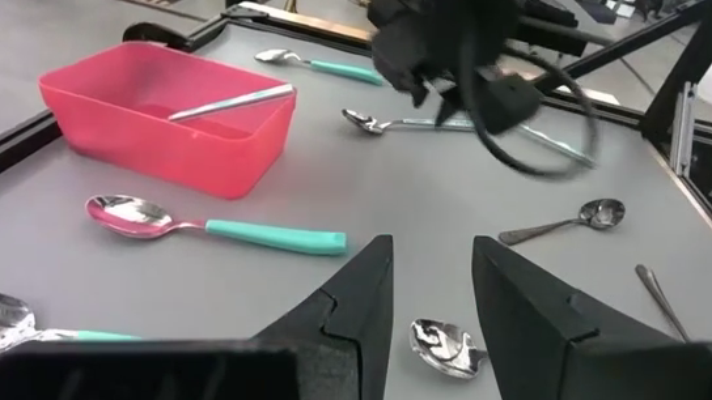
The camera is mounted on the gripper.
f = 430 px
For the fingers to line up with the teal-handled spoon @ (x=4, y=316), the hand should shift 23.1 cm to the left.
Depth-wise, along the approach, the teal-handled spoon @ (x=4, y=316) lies in front of the fingers by 9.8 cm.
